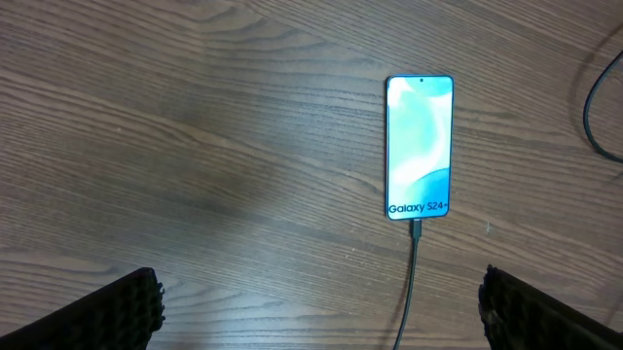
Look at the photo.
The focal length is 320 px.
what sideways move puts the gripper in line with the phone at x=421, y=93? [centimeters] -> 11.6 right
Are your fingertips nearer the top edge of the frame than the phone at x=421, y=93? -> no
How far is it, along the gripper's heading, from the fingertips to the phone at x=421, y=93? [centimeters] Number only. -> 26.8
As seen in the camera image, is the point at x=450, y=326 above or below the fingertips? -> below
